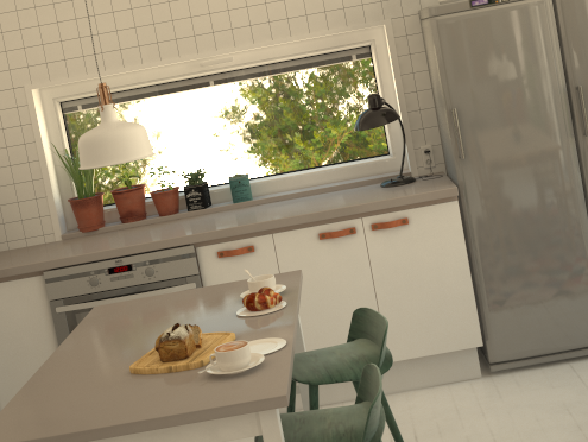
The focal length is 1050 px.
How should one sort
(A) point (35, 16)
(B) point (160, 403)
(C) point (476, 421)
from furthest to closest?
(A) point (35, 16) → (C) point (476, 421) → (B) point (160, 403)

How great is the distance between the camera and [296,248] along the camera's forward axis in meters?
4.90

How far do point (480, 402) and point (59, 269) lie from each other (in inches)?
78.8

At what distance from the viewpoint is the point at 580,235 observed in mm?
4884

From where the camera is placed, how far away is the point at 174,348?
298 cm

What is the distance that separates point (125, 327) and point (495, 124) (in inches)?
82.0

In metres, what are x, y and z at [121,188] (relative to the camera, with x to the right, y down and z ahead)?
(-0.91, -0.17, 5.57)

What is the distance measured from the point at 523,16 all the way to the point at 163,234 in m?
1.96

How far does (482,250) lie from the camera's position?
4908 mm

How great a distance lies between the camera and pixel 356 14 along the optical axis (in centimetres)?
526

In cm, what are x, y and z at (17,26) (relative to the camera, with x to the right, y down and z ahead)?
(-141, -99, 532)

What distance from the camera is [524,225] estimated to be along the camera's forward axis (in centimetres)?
488

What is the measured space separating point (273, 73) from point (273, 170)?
0.52m

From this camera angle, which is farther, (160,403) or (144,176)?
(144,176)

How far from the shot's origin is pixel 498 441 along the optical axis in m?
4.27

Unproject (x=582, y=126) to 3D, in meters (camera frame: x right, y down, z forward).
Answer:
(1.33, -0.43, 4.80)

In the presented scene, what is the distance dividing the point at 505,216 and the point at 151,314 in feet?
6.26

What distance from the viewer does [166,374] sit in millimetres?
2940

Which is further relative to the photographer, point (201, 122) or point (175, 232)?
point (201, 122)

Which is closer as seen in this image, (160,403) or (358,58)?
(160,403)

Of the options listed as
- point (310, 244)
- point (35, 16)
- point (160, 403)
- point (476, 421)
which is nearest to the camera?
point (160, 403)

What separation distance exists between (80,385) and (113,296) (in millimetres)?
1950

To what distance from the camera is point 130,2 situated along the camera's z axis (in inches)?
208
